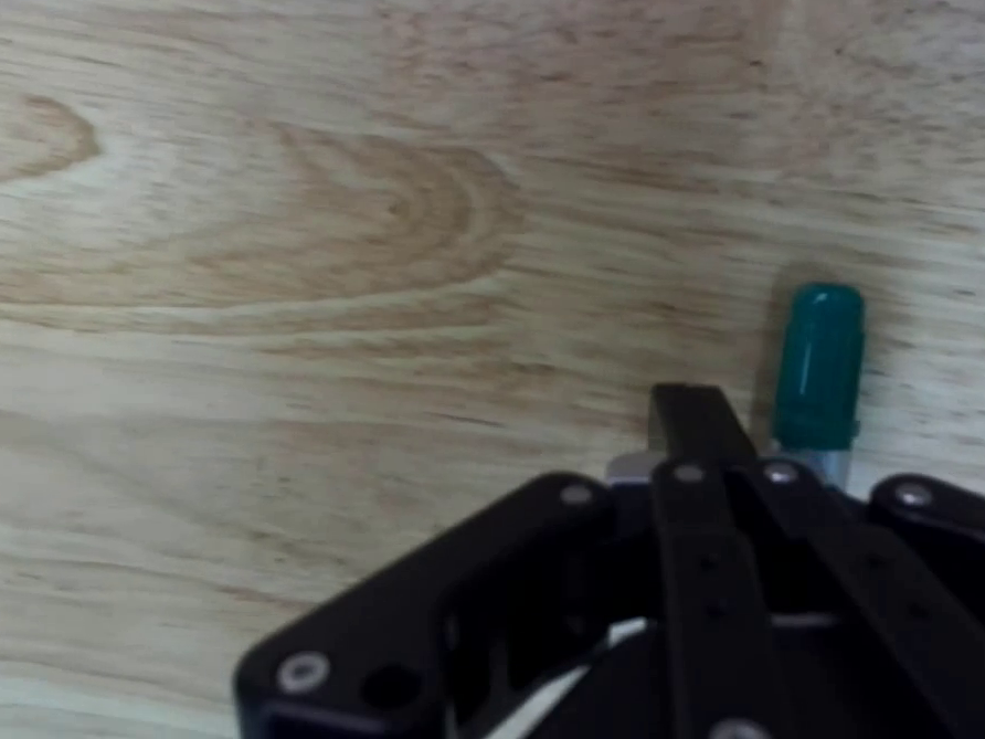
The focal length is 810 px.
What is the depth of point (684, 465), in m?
0.13
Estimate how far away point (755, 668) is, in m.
0.08
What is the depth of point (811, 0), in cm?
17.0
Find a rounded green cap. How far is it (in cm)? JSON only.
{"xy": [824, 342], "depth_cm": 16.8}
